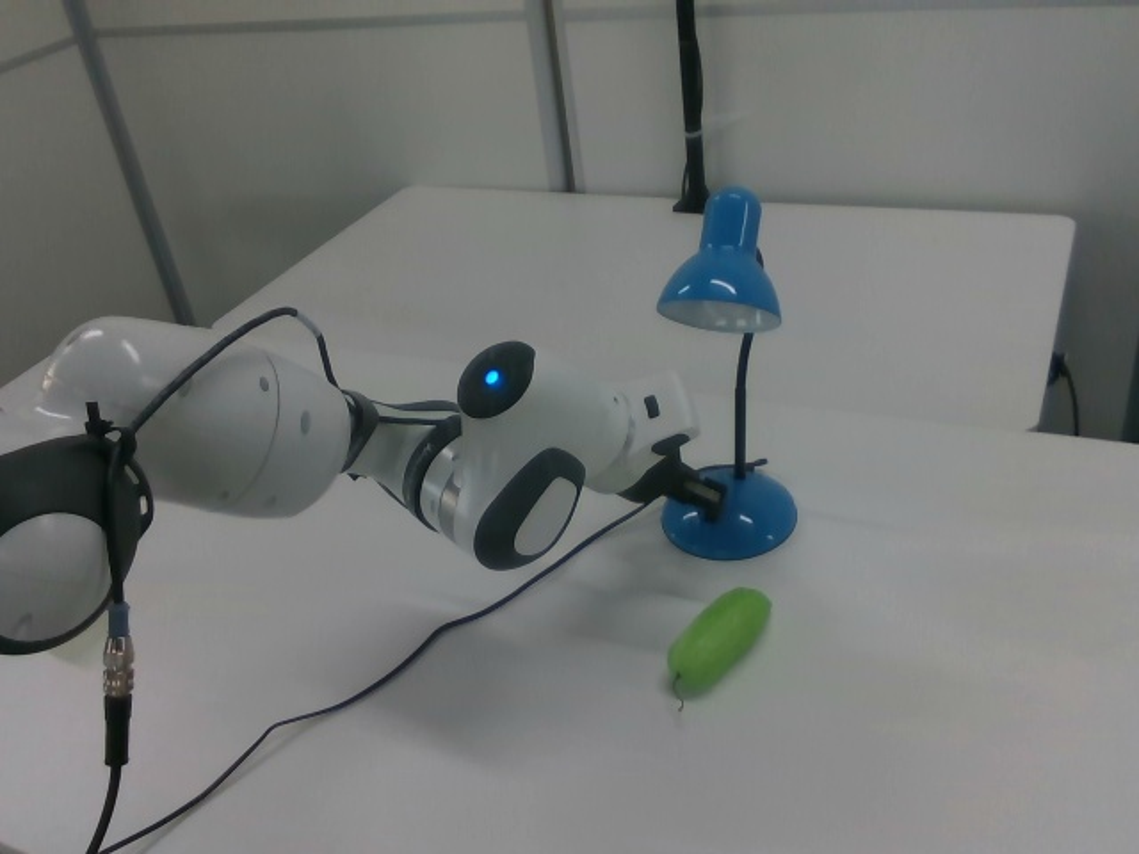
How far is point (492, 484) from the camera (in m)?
0.827
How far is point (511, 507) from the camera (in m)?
0.827
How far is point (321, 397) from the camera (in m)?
0.685
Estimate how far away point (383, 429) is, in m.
0.867
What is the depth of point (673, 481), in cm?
96.7
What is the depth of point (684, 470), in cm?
97.5
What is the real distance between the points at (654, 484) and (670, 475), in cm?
1.8
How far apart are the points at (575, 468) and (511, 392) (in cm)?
9.1
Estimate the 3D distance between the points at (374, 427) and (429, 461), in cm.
5.3
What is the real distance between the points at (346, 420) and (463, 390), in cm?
14.6
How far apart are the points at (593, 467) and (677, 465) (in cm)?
10.8
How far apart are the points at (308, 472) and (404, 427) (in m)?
0.214
